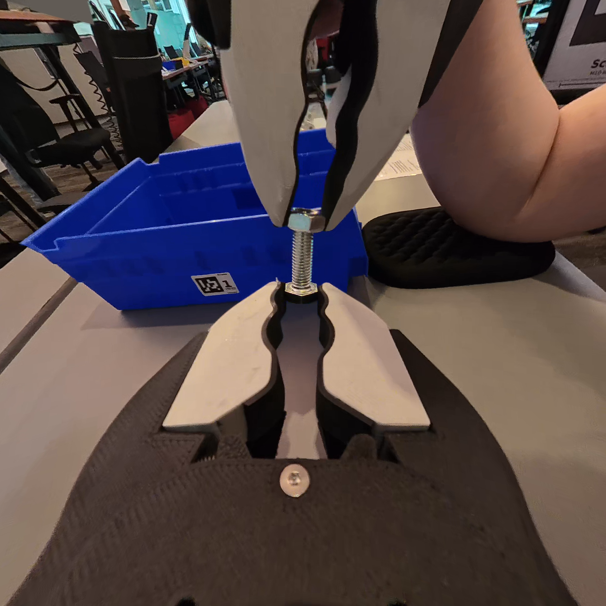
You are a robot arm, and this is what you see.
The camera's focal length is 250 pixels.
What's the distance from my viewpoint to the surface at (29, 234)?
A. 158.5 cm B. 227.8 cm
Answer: B
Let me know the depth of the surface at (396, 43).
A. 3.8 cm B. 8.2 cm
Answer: B
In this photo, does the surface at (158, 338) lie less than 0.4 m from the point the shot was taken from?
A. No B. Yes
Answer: B
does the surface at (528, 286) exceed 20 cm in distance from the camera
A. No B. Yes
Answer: B
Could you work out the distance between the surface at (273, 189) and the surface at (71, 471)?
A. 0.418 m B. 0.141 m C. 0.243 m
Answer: C
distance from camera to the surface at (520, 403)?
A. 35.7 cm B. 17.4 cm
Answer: B
